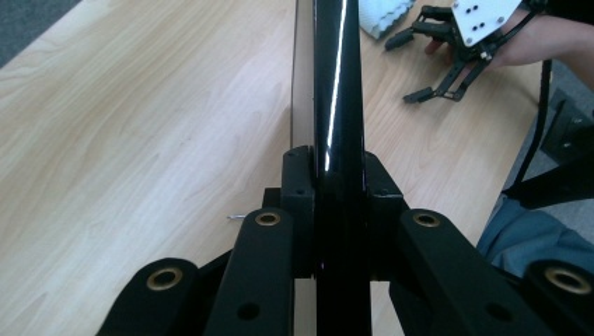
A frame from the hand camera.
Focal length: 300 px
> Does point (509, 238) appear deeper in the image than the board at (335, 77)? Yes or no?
Yes
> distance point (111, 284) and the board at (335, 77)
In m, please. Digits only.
0.342
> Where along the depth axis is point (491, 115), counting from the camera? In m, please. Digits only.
0.466
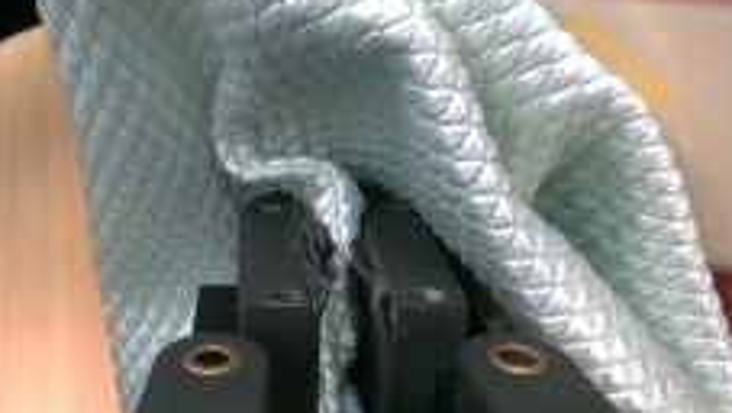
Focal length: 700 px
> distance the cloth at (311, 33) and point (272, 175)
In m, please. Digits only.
0.021
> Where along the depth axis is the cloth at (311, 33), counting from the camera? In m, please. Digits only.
0.081
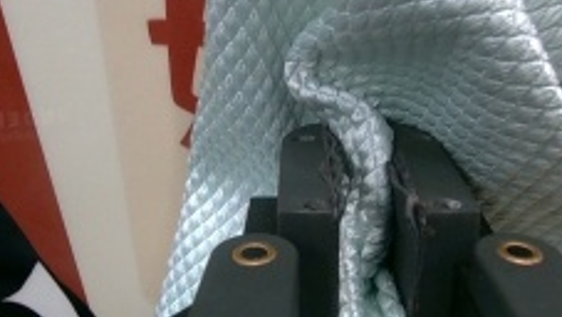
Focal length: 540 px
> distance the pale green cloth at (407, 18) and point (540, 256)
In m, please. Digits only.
0.038
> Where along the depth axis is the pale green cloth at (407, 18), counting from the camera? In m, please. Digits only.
0.077
